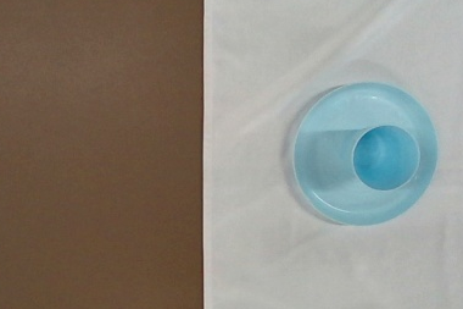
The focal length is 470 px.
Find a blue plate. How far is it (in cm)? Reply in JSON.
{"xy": [362, 105], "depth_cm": 60.6}
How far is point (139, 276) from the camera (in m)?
0.65
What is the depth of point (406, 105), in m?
0.60
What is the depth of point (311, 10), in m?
0.59
